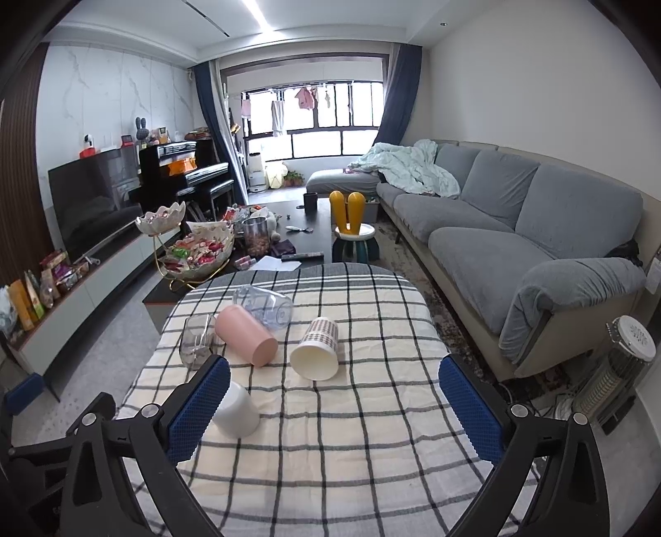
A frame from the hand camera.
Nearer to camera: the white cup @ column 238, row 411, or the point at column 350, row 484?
the point at column 350, row 484

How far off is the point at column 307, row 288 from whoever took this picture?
about 2.0 feet

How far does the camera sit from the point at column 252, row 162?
about 14.0 feet

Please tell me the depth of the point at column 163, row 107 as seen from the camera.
about 6.4 feet

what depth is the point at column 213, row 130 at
about 9.0 feet

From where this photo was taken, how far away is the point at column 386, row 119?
about 9.1 feet

